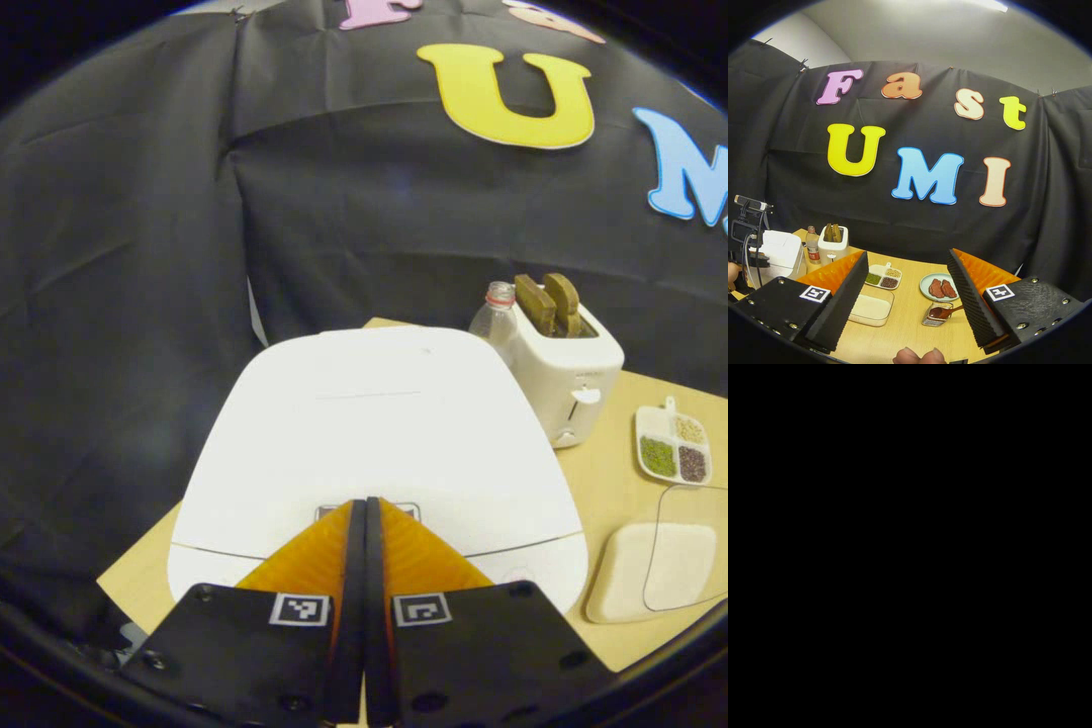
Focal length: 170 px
Input: How much further away from here is the spot at pixel (937,229) than the rice cooker at (782,251)? Round it. Don't use digits.
Output: Forty-four centimetres.
Input: Please tell me the depth of the spot at pixel (1006,79) as seen from the camera. Round it. Don't use digits.
Output: Eighty centimetres.
Input: Tell me the distance from the camera to the spot at pixel (817,146). Round it. Don't use digits.
Output: Seventy-eight centimetres.
